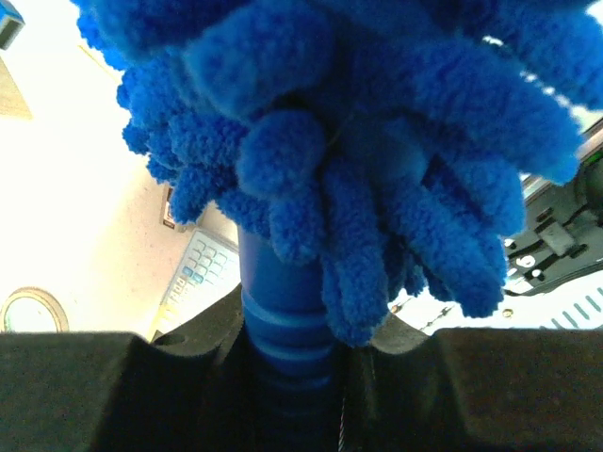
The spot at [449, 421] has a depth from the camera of 4.0 cm.
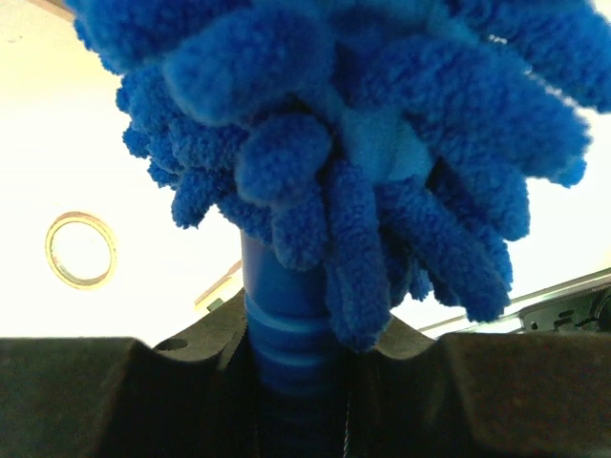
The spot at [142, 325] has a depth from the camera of 46.9 cm.
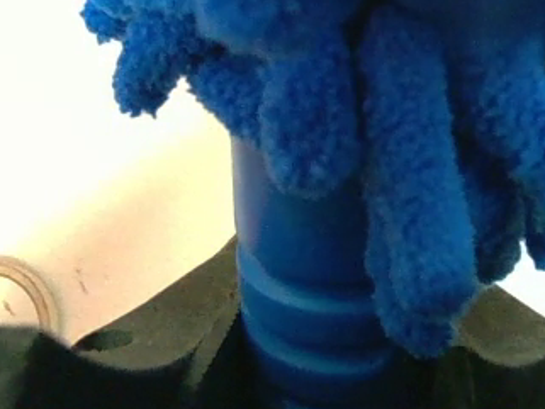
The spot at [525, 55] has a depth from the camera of 6.2 cm.
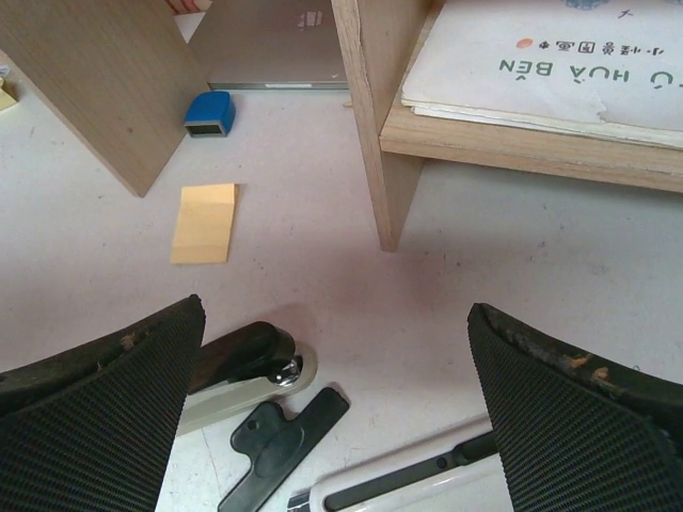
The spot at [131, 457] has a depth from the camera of 10.0 cm.
